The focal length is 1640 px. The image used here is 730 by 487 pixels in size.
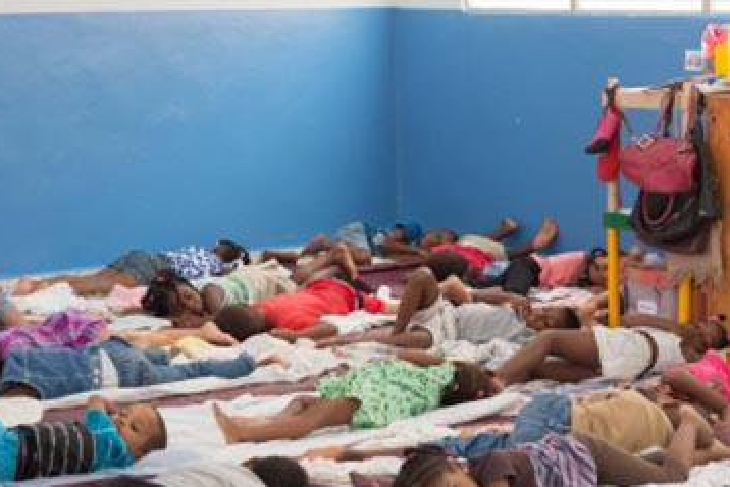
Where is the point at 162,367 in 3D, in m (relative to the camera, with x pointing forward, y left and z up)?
(6.21, 0.77, -0.47)

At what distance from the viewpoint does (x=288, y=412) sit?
5.50m

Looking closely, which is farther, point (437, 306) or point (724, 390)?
point (437, 306)

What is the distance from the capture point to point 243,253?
879 centimetres

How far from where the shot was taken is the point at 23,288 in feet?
26.7

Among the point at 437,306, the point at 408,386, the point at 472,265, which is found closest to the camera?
the point at 408,386

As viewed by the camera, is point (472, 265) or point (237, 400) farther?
point (472, 265)

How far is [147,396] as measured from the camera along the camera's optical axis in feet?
19.8

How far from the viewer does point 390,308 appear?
300 inches

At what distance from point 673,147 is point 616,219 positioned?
0.50 m

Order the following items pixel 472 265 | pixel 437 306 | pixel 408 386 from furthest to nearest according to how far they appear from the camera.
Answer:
pixel 472 265, pixel 437 306, pixel 408 386

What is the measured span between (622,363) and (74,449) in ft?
7.34

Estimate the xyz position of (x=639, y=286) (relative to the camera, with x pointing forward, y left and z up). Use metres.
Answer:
(7.08, -1.19, -0.19)

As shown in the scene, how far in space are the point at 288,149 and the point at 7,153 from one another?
178 cm

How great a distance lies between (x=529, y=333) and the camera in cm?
692

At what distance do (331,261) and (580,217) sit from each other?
154 centimetres

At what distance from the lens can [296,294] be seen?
744 centimetres

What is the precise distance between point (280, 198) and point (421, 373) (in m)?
3.92

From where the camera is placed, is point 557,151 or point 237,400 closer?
point 237,400

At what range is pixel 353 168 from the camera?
9863mm

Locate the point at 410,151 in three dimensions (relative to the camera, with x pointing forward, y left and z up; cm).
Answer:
(996, -28, 56)

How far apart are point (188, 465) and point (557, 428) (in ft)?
3.83

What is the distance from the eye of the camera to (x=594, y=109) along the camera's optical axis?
8.66m
